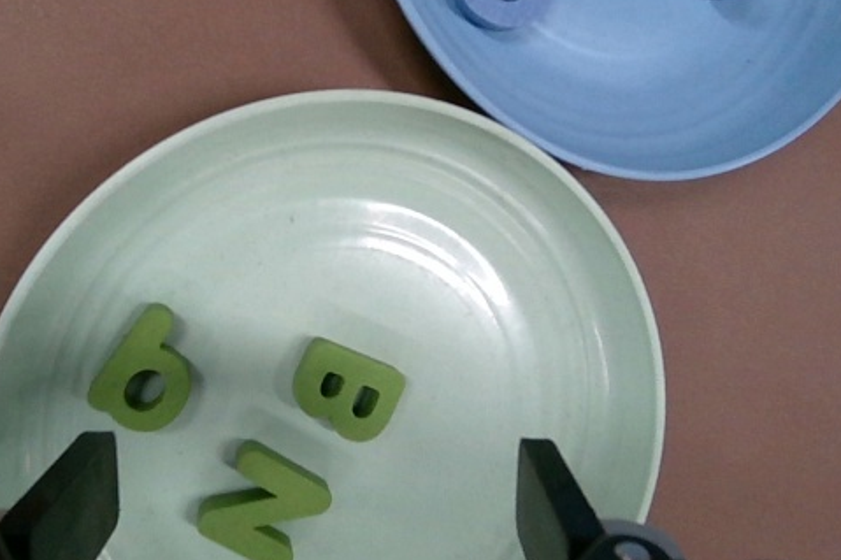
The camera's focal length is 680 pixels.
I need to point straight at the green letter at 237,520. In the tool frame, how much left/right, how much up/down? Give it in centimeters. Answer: Move 2.6 cm to the left and 2.9 cm down.
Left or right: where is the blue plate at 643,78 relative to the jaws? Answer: Looks like right.
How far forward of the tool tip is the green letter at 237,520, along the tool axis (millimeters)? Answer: The green letter at 237,520: 29 mm.
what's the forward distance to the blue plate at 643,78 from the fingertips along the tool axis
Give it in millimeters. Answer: About 73 mm.
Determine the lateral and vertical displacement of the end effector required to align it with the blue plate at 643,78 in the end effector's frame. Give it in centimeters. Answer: The alignment correction needed for the blue plate at 643,78 in the gripper's frame is 10.5 cm to the right and 10.2 cm up.
